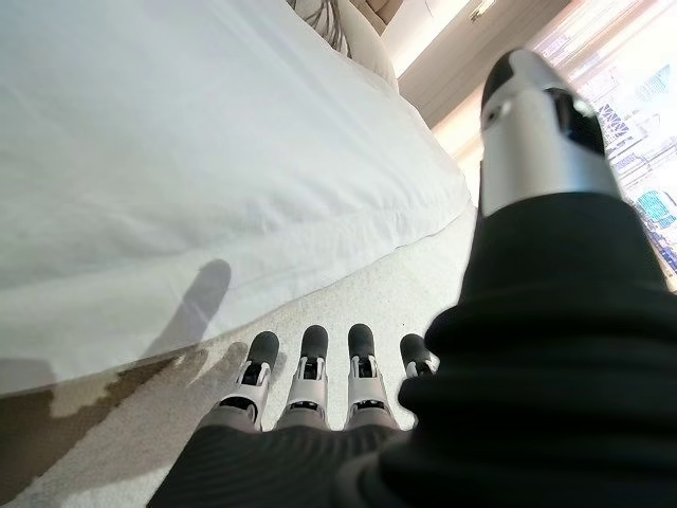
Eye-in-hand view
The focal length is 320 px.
**What's the camera depth reading for the spot at <363, 406>, in meters?**
approximately 0.10 meters

**How far do you reckon the spot at <443, 52> is from the spot at <363, 406>, in meters?**
approximately 2.61 meters

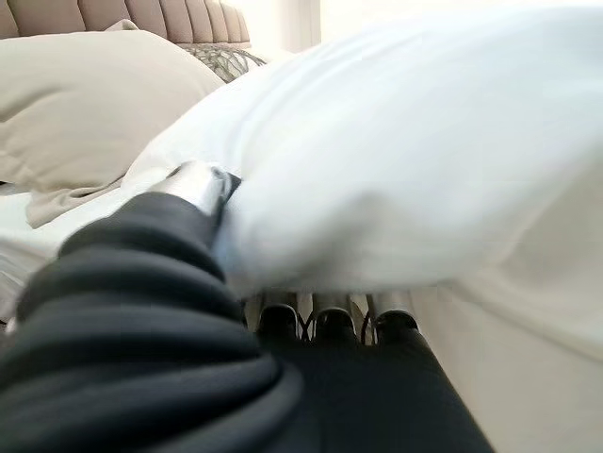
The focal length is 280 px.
**What's the camera depth reading for the spot at <37, 247>, in meters?**
approximately 0.34 meters

**How far do you reckon the spot at <64, 98> is from the spot at <44, 151>, in meters?**
approximately 0.09 meters

